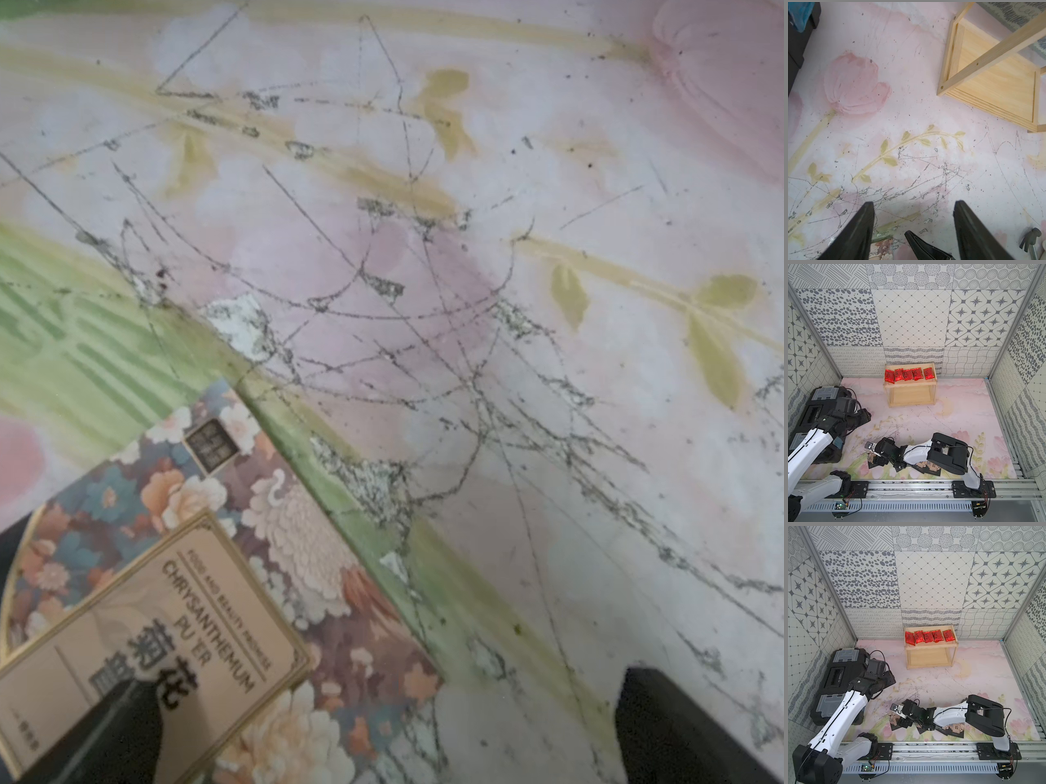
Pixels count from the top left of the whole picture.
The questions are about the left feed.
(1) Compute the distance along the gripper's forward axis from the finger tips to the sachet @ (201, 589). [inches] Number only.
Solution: 0.9
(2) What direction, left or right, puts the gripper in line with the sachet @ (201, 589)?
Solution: left
